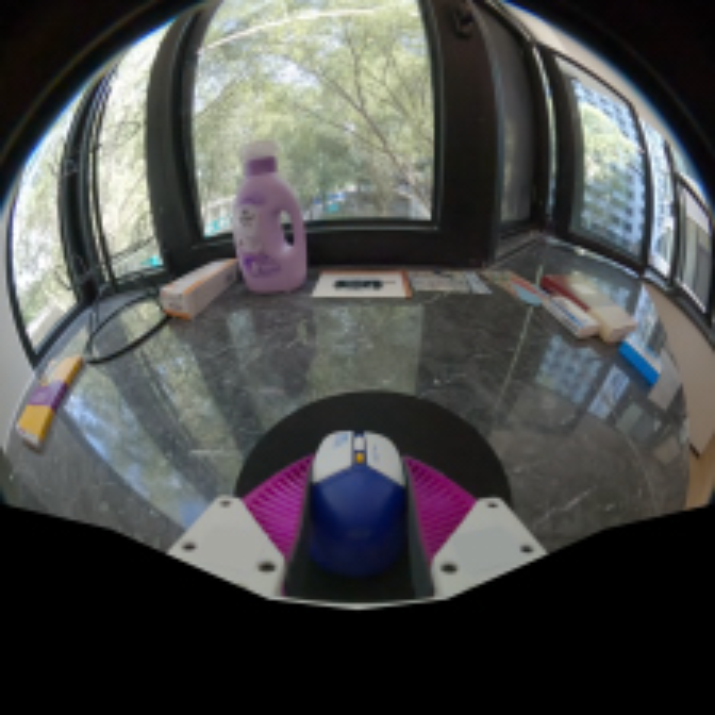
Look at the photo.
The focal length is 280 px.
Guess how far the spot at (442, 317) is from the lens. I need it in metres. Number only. 0.386
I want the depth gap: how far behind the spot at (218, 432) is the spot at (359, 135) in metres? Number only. 0.185
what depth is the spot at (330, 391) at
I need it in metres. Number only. 0.278
